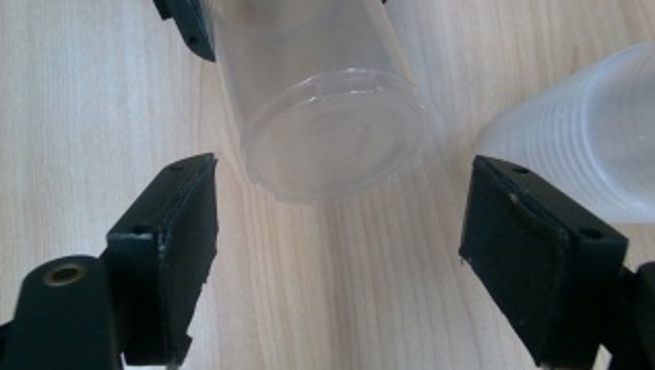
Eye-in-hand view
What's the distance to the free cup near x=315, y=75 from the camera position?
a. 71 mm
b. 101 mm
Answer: b.
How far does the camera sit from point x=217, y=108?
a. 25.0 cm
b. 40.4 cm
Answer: a.
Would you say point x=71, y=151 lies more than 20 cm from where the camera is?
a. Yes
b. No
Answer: a.
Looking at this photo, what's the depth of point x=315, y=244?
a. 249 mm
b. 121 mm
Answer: a.
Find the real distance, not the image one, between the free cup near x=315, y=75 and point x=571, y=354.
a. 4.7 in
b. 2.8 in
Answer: b.
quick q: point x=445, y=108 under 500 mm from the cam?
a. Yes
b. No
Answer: a.
